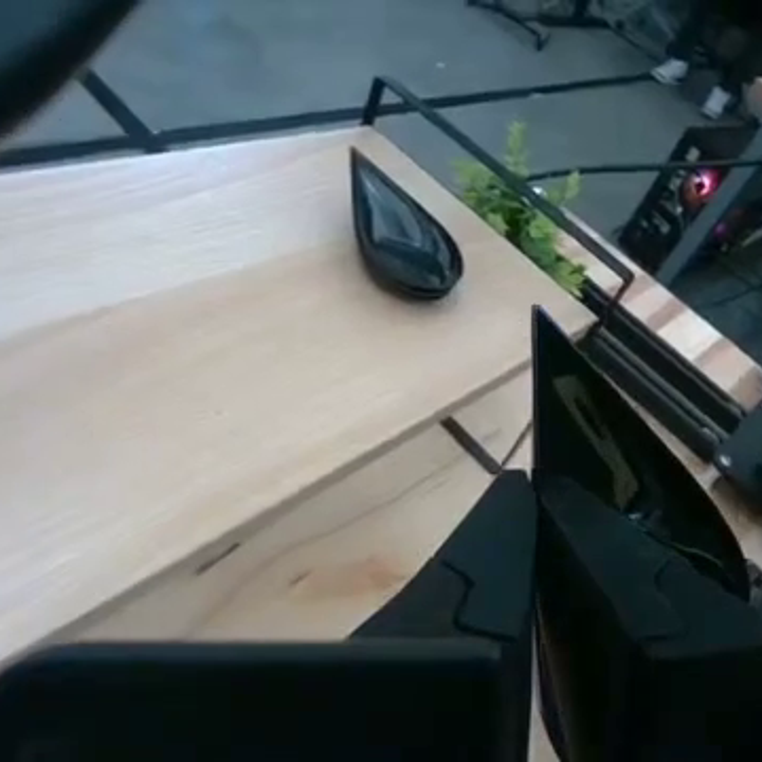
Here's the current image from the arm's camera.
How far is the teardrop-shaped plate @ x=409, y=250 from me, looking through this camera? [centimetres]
approximately 33.2 centimetres
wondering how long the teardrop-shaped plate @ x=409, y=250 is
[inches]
approximately 2.7 inches
